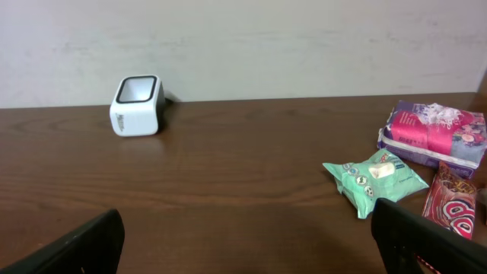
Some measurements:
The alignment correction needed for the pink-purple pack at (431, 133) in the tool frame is 274 mm right and 72 mm down.
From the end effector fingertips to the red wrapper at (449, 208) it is 307 mm.
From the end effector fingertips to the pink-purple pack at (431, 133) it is 380 mm.
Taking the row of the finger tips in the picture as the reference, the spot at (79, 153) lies above it.
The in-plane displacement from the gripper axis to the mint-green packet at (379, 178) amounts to 171 mm right and 104 mm down.
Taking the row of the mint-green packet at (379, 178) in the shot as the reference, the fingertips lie below it.
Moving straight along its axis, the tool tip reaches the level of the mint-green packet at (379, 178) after 186 mm.
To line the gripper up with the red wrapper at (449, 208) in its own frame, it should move 238 mm right and 122 mm down.
